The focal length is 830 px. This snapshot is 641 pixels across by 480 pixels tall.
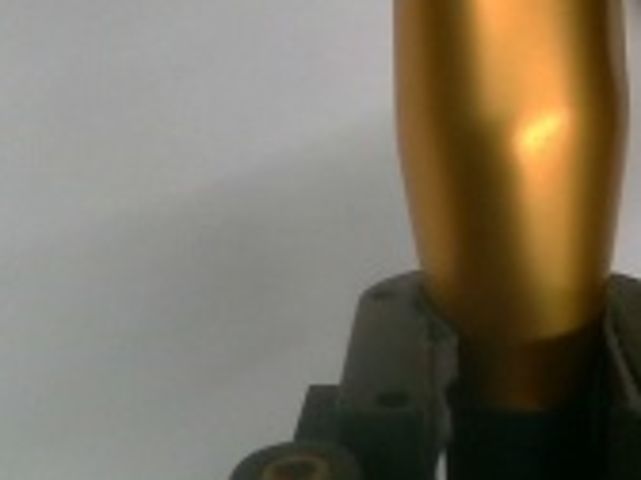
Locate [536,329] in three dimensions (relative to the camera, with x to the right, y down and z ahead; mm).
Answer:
(20, 8, 76)

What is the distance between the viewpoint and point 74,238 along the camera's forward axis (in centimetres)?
16.5

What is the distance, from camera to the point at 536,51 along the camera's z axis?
0.240ft

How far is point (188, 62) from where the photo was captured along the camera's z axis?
183 millimetres

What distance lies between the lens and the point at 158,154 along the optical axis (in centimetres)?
17.4

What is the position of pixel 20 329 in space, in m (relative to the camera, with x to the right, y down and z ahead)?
(-0.053, 0.017, 0.157)

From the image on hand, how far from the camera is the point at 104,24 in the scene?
0.603 feet

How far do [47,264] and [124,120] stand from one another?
0.03 meters

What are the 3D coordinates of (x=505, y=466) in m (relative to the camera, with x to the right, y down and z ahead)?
(0.018, 0.023, 0.080)

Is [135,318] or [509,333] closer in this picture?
[509,333]

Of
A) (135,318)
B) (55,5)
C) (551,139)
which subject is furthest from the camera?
(55,5)

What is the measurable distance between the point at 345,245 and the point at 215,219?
0.087 feet

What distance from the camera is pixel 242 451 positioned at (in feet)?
0.50

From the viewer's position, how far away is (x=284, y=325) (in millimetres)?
163

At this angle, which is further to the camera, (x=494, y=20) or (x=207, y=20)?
(x=207, y=20)

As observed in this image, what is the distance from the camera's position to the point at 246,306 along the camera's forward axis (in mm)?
164

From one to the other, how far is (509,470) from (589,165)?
0.102ft

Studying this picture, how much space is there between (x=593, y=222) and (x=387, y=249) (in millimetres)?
97

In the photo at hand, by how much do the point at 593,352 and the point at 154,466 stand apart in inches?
3.80

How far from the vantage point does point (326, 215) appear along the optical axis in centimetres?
17.4

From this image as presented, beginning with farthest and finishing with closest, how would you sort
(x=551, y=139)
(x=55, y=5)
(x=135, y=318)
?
(x=55, y=5), (x=135, y=318), (x=551, y=139)

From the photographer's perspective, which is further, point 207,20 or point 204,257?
point 207,20

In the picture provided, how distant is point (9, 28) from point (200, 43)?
37 mm
